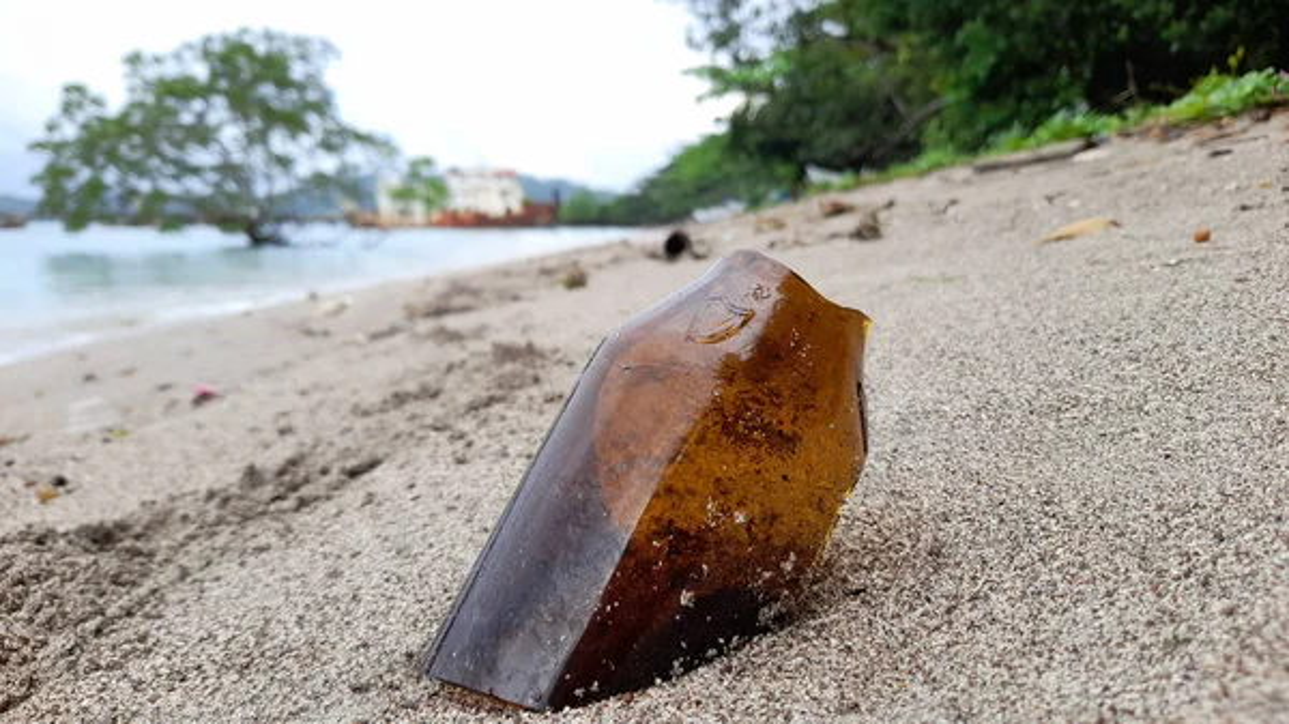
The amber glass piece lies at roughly 22.5 cm from the camera.
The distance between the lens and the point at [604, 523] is 22.5 cm.
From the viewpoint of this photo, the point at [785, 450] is 22.7 cm away.
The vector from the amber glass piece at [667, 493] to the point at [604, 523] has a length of 1.6 cm.
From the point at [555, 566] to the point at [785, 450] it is 6.0 cm.
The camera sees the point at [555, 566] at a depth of 22.6 cm.
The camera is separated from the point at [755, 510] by 22.6 cm.
